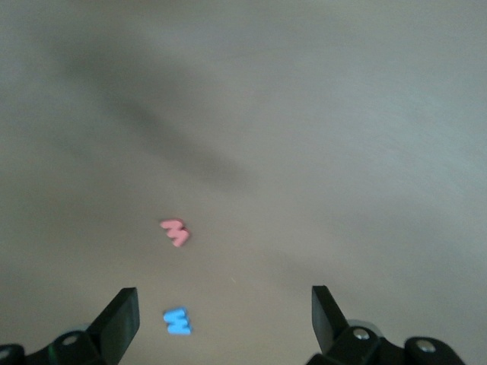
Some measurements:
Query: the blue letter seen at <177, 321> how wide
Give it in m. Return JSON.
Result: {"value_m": 0.033}
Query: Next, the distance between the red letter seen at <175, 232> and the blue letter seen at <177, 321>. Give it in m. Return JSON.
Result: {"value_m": 0.134}
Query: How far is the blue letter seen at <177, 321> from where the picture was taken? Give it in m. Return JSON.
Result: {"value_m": 0.400}
